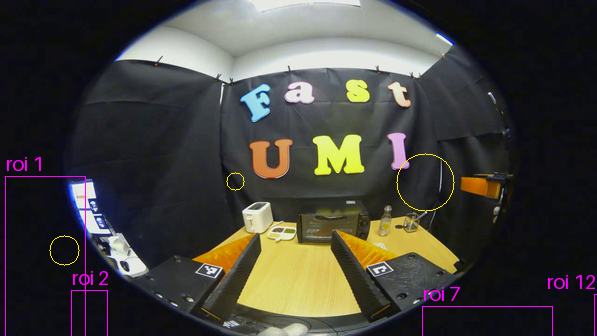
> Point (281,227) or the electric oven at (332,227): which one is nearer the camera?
The electric oven at (332,227) is nearer the lens.
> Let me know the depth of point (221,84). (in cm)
Roughly 89.1 cm from the viewpoint.
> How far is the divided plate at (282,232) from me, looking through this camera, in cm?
Close to 73.2 cm.
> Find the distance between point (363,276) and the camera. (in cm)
About 6.1 cm.
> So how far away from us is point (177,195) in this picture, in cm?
The depth is 65.1 cm.
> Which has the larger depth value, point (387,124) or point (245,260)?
It's point (387,124).
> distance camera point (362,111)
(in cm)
Point (362,111) sits about 88.3 cm away.
